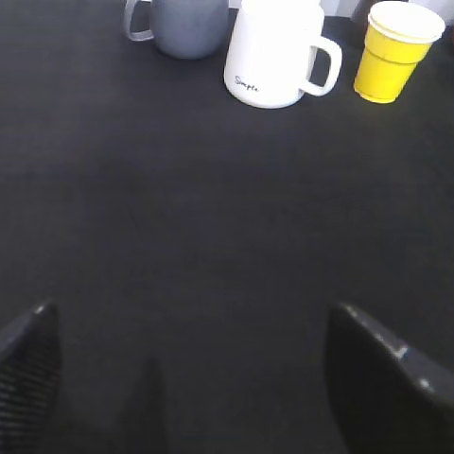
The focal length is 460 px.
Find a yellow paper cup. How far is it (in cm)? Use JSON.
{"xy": [404, 28], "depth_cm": 47.6}
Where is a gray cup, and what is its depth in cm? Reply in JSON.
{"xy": [187, 27], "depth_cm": 47.8}
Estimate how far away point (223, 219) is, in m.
0.361
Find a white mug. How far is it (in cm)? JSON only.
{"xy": [276, 40], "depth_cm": 42.1}
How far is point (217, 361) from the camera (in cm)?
28.5
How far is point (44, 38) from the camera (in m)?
0.520
